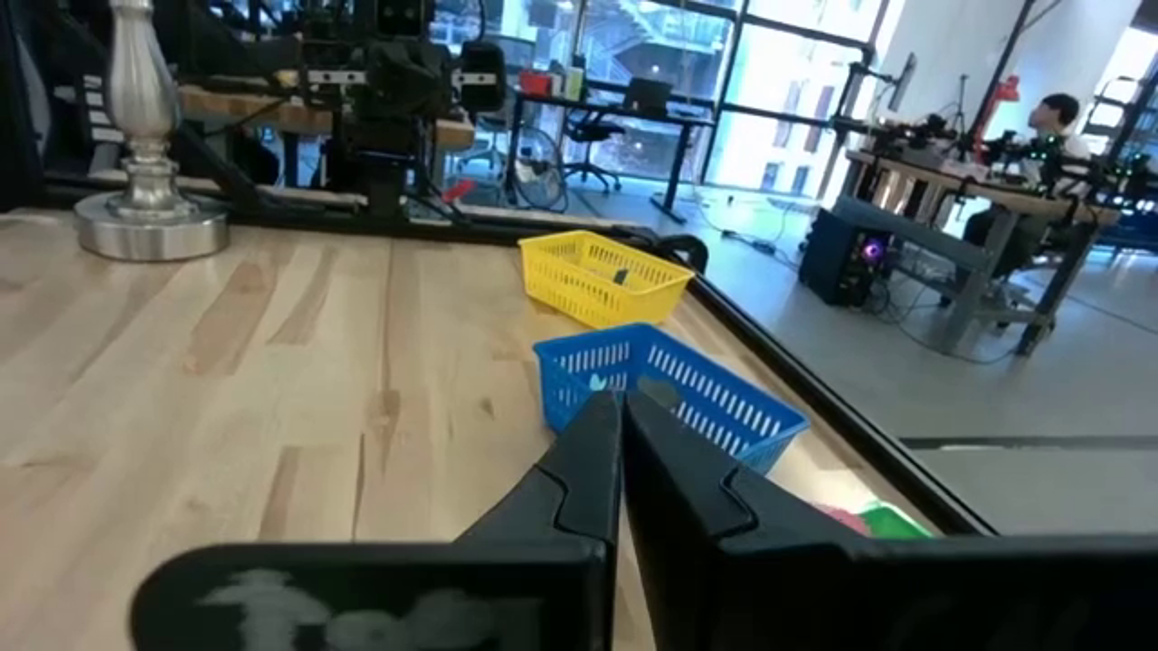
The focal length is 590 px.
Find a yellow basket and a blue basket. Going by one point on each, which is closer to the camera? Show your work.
Yellow basket: pixel (597, 279), depth ≈ 54.6 cm
Blue basket: pixel (597, 360), depth ≈ 43.2 cm
Comparison: 43.2 < 54.6
Answer: blue basket
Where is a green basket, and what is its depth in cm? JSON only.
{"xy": [878, 514], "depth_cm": 29.3}
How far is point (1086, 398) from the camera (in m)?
2.763
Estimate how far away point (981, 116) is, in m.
3.499
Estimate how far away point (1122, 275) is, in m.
5.302
